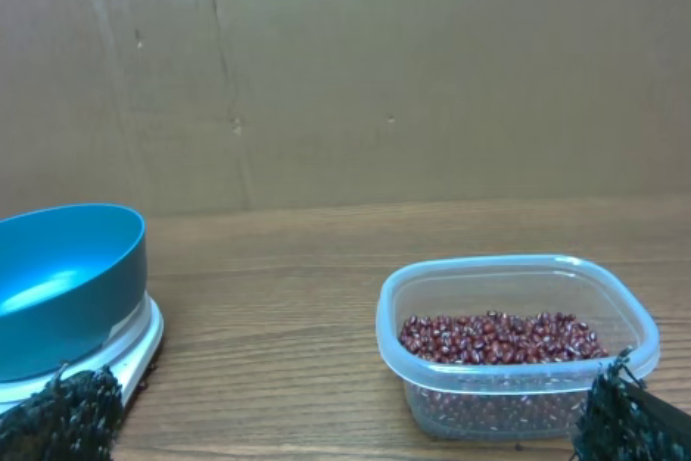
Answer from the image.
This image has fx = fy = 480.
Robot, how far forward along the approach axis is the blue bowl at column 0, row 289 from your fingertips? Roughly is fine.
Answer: 26 cm.
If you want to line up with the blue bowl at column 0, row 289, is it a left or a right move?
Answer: Left.
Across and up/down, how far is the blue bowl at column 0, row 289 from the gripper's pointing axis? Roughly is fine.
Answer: 29 cm left and 14 cm down.
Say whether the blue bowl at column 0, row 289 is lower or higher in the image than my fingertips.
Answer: Higher.
